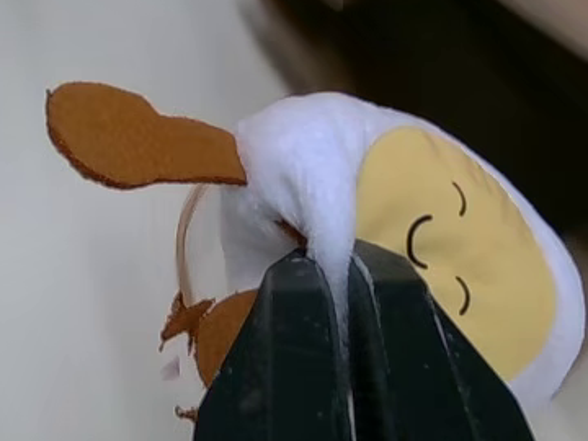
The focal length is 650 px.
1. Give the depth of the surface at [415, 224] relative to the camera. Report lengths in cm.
about 12.1 cm
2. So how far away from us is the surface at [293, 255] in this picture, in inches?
about 3.6 in
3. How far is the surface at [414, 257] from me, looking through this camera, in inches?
about 4.7 in
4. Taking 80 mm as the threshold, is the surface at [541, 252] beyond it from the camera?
yes
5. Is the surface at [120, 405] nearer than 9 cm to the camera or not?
no
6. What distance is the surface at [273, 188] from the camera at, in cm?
about 10.4 cm
